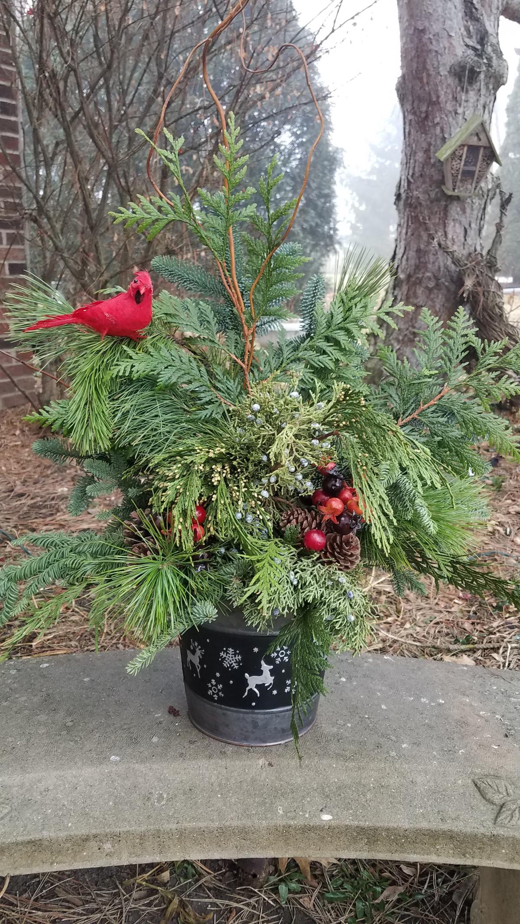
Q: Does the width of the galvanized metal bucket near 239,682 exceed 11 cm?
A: yes
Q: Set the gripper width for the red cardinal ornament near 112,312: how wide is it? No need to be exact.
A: about 5 cm
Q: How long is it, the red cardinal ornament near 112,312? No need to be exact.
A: about 17 cm
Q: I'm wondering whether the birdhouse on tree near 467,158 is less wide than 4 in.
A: no
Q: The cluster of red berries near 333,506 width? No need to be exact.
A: about 7 cm
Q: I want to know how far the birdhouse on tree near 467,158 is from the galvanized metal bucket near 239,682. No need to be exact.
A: about 202 cm
